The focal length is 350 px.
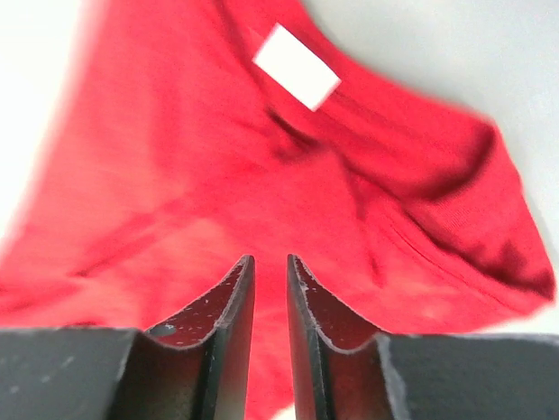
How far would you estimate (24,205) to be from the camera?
0.27 m

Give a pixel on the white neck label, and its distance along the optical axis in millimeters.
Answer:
(297, 67), 158 millimeters

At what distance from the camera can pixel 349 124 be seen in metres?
0.16

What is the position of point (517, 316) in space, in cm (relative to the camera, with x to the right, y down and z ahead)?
(10.7, 4.8, 15.7)

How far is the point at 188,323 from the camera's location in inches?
3.07

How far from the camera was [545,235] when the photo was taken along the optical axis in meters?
0.16

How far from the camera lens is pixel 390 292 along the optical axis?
18.1 cm

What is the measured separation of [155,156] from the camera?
0.658ft

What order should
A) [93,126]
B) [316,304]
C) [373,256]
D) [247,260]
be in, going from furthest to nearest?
1. [93,126]
2. [373,256]
3. [247,260]
4. [316,304]

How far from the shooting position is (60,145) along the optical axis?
22.4cm

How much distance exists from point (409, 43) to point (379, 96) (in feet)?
0.08

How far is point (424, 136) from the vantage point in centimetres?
15.5

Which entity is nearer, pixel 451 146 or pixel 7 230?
pixel 451 146

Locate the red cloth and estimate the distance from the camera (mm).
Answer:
[215,173], 191 mm

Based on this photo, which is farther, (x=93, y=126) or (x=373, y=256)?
(x=93, y=126)

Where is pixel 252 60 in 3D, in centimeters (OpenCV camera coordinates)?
(-1.2, -6.9, 16.2)

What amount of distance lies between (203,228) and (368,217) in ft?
0.31

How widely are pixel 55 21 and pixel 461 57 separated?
0.715 ft

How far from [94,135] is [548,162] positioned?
23.5 cm
